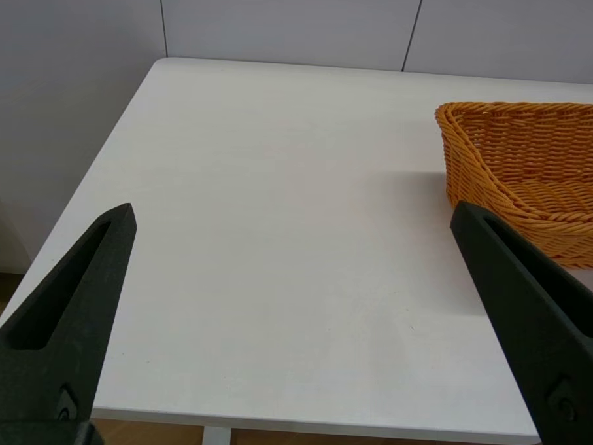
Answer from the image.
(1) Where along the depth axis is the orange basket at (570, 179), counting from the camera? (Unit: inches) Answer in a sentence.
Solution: The distance from the camera to the orange basket at (570, 179) is 20 inches.
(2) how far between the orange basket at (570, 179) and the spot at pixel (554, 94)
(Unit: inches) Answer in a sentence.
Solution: The distance of the orange basket at (570, 179) from the spot at pixel (554, 94) is about 11 inches.
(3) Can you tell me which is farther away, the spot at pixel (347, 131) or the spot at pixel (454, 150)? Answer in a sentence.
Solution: Of the spot at pixel (347, 131) and the spot at pixel (454, 150), the more distant from the viewpoint is the spot at pixel (347, 131).
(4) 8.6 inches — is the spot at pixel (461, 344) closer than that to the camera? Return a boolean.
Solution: false
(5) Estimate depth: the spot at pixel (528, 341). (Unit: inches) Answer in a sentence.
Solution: Looking through the camera, the spot at pixel (528, 341) is about 3 inches away.
